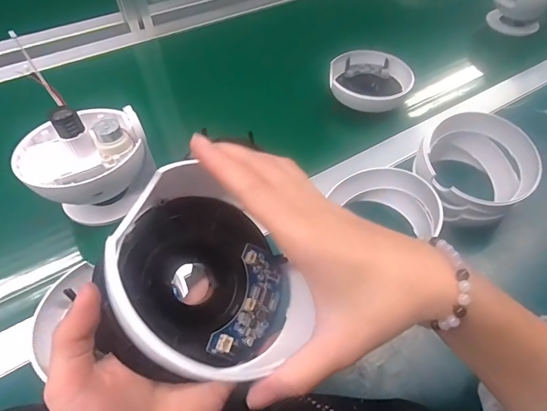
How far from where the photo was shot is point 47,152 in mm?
411

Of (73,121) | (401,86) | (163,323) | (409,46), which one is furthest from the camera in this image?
(409,46)

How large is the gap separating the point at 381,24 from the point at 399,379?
0.85 metres

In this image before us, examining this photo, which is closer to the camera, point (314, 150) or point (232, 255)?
point (232, 255)

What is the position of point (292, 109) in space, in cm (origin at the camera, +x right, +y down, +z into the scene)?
(6.0, -29.0, 116.7)

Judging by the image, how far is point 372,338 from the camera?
0.571ft

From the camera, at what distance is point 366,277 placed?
0.582 feet

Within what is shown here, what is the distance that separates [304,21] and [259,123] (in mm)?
329

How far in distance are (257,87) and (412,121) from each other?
46.5 centimetres

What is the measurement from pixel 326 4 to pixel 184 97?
19.51 inches

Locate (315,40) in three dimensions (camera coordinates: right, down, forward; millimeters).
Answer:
(115, -444, 1029)

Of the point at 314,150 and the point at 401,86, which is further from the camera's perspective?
the point at 314,150

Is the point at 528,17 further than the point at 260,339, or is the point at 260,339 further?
the point at 528,17

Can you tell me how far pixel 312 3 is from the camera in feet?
3.24

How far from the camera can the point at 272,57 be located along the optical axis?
3.625 feet

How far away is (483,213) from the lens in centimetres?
38.7

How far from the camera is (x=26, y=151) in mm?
415

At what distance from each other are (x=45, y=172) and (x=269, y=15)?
84.0 centimetres

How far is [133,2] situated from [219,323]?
61.5cm

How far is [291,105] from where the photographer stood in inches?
45.74

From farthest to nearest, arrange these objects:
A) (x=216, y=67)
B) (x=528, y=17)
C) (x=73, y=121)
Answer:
(x=216, y=67), (x=528, y=17), (x=73, y=121)

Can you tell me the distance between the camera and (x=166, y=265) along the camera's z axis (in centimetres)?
23.2

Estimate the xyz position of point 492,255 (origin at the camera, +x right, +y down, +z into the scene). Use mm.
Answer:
(255, 58, 433)
